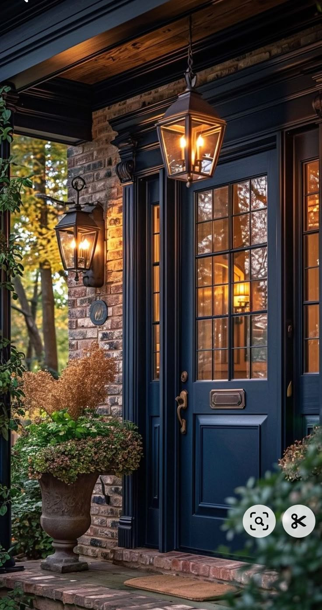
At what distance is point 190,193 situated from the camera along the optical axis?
5.38 meters

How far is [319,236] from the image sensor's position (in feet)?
14.0

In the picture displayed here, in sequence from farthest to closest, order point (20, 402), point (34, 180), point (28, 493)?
point (34, 180) → point (28, 493) → point (20, 402)

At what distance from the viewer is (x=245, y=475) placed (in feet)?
15.6

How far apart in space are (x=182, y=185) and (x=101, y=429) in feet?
5.52

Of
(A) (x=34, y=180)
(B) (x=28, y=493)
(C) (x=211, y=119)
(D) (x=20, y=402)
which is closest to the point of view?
(C) (x=211, y=119)

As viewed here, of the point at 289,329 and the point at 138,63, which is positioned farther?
the point at 138,63

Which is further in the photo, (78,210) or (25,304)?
(25,304)

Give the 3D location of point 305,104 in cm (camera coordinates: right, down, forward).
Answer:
(79, -109, 447)

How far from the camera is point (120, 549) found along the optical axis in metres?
5.41

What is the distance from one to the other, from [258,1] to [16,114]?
2.14m

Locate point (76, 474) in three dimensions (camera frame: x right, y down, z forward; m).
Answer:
(-0.50, 1.00, 4.84)

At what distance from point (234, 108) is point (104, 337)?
6.34 feet

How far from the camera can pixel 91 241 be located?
231 inches

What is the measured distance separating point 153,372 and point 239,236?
1.19 metres

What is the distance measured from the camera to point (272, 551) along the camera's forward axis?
1688 mm

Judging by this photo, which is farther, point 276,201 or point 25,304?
point 25,304

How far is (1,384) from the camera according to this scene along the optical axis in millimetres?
4805

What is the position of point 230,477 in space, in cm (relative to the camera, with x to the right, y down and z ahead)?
(41, 102, 486)

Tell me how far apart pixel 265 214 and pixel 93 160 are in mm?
1900

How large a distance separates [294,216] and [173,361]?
1.31 metres

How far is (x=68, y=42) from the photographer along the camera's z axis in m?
4.65

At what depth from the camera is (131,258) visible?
5676mm
